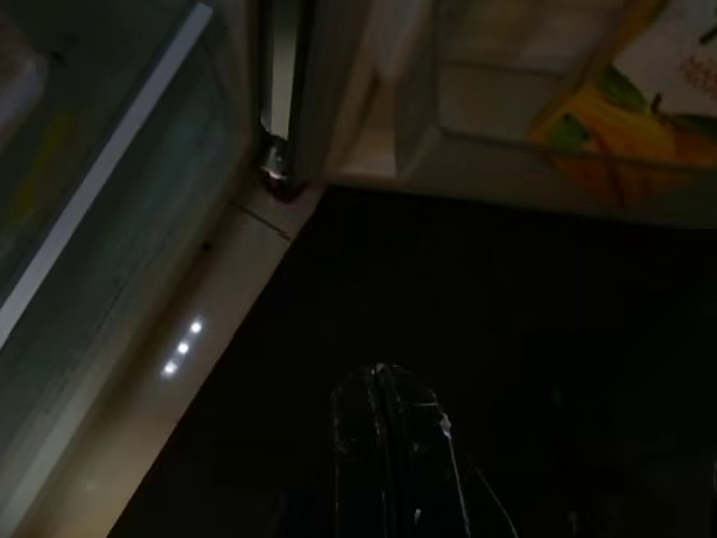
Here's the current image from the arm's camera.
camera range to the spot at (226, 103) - 507 millimetres.
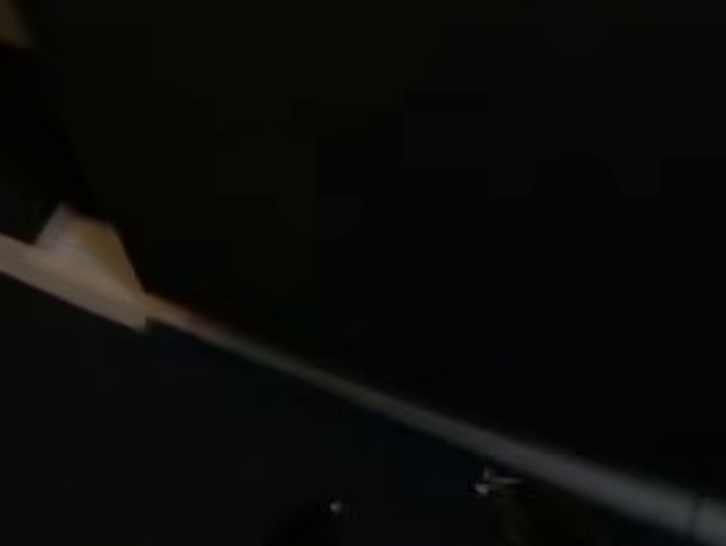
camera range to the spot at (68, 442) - 788 millimetres.
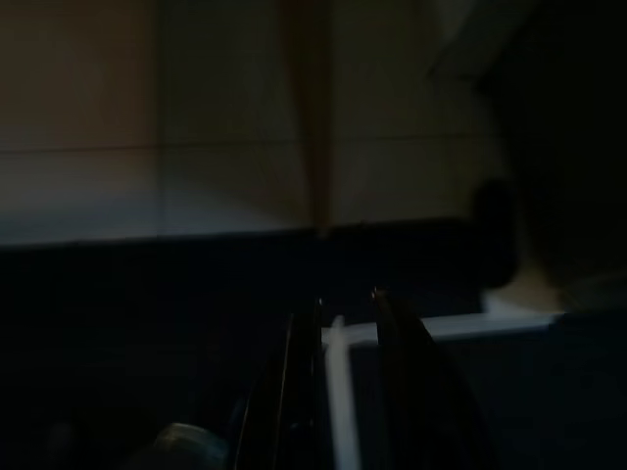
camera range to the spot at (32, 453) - 533 millimetres.
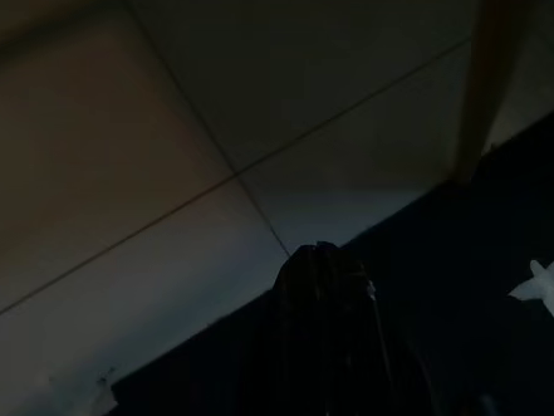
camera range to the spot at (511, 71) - 488 millimetres.
